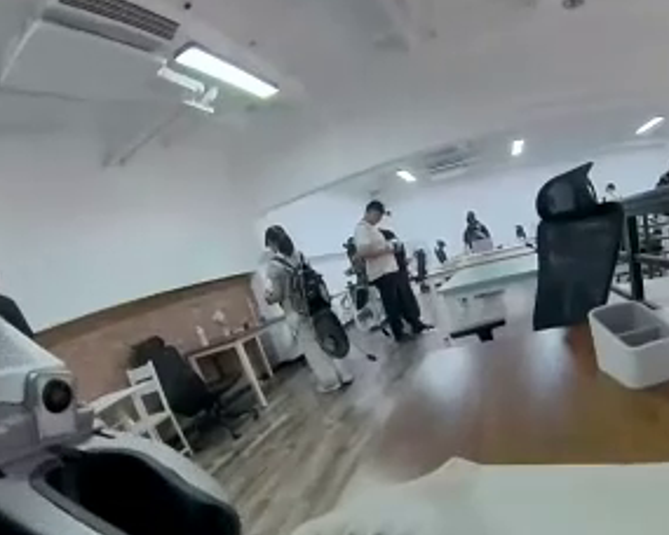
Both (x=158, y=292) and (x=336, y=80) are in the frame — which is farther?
(x=336, y=80)

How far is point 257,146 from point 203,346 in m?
2.522

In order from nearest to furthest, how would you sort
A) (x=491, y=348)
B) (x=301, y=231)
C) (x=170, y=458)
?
1. (x=170, y=458)
2. (x=491, y=348)
3. (x=301, y=231)

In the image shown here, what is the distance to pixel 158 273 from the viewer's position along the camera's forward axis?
3721mm

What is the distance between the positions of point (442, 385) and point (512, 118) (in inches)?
155.85

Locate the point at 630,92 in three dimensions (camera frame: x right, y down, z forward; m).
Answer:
(2.911, -2.178, 3.024)

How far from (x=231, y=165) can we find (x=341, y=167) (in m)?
1.542

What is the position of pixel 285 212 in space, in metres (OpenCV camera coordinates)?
(-0.665, -0.744, 5.146)

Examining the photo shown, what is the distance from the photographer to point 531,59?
3392mm

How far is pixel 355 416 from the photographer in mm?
2414

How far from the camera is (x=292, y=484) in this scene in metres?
1.775

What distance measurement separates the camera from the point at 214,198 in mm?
4699

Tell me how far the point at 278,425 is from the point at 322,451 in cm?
84.8

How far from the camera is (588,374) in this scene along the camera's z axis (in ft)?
1.354

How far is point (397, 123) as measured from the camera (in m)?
4.121

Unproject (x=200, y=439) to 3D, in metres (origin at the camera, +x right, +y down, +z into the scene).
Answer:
(-1.337, 1.505, 3.145)

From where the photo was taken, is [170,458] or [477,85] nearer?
[170,458]

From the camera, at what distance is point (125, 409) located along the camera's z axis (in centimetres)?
278.0

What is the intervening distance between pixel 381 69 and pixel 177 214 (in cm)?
266.8

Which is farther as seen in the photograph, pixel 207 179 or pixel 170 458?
pixel 207 179

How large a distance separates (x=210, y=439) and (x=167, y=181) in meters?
2.742

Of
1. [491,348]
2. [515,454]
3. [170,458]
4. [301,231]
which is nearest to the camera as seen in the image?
[170,458]

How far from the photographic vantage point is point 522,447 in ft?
1.000
